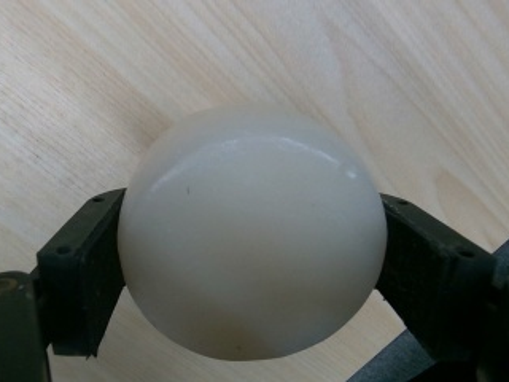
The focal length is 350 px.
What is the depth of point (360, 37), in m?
0.139
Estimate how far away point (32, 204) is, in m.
0.147
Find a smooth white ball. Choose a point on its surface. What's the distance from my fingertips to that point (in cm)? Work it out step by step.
Where the fingertips would meet: pixel (241, 210), depth ≈ 11.2 cm
Smooth white ball: pixel (253, 220), depth ≈ 7.5 cm
Ahead = object depth − fingertip depth = 7.5 − 11.2 = -3.7 cm
Right of the fingertips ≈ 0.0 cm
Down from the fingertips ≈ 0.0 cm
Distance = √(ahead² + right² + down²) = √((-3.7)² + 0.0² + 0.0²) = 3.7 cm
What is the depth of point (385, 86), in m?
0.146
